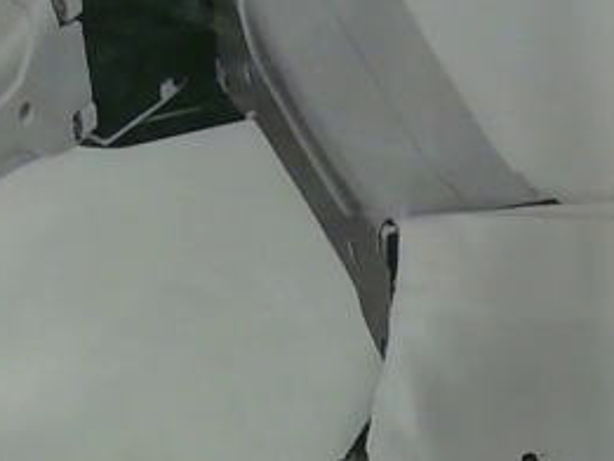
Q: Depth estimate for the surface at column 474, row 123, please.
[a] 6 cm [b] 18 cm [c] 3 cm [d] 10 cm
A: b
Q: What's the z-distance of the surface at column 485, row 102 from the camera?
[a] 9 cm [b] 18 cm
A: b
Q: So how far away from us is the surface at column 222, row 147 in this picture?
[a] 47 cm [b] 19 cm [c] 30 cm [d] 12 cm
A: b
